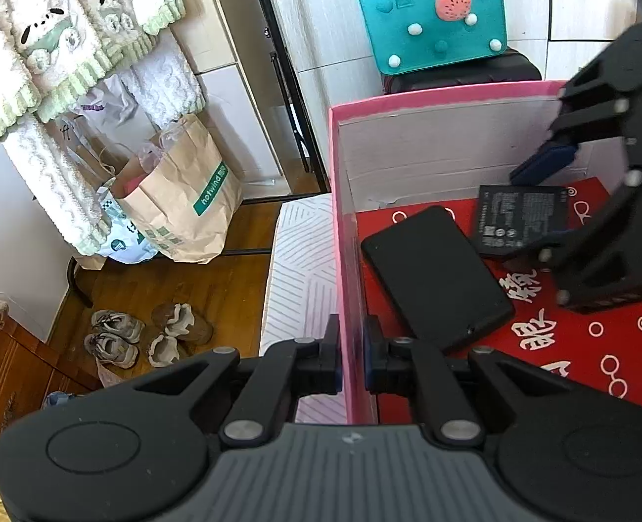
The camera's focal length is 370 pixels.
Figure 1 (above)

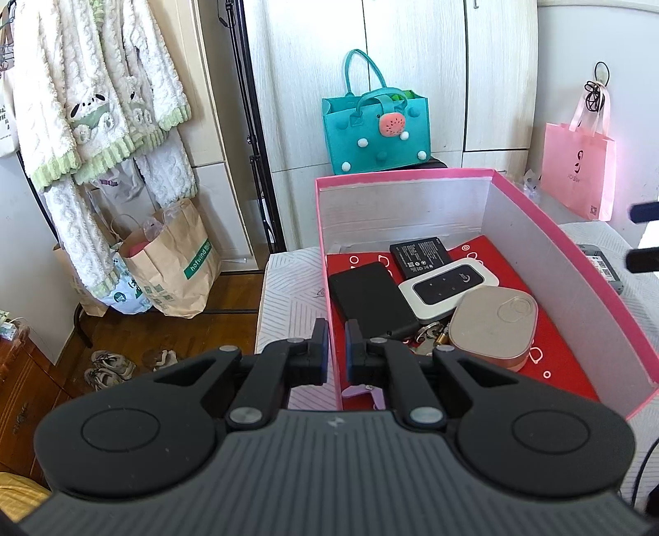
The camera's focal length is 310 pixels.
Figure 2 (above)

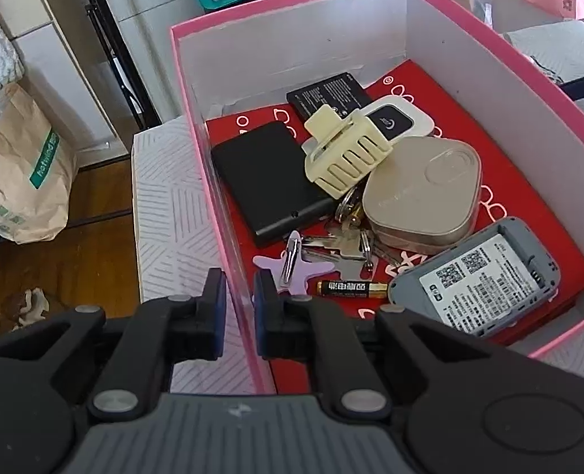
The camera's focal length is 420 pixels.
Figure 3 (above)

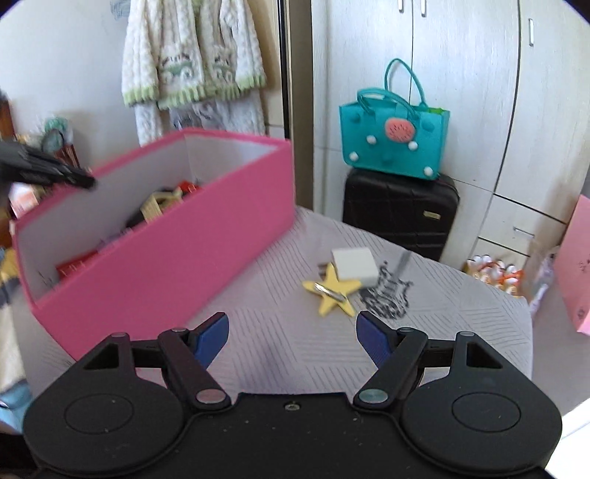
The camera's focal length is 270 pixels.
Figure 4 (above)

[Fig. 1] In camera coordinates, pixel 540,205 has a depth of 20.1 centimetres.
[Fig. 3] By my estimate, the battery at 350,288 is 24.9 centimetres from the camera.
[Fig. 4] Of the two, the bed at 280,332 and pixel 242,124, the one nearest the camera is the bed at 280,332.
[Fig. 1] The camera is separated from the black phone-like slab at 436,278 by 20.2 centimetres.
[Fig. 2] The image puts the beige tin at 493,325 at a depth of 22.2 centimetres.
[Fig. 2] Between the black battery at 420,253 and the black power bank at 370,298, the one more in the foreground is the black power bank.
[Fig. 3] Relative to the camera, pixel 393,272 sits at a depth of 25.8 centimetres.
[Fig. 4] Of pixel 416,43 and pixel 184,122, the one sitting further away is pixel 184,122.
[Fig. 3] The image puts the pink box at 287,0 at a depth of 28.8 centimetres.
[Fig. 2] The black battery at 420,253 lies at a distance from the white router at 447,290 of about 6.6 centimetres.
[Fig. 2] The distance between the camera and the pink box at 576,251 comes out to 19.2 centimetres.
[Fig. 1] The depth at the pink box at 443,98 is 20.2 centimetres.
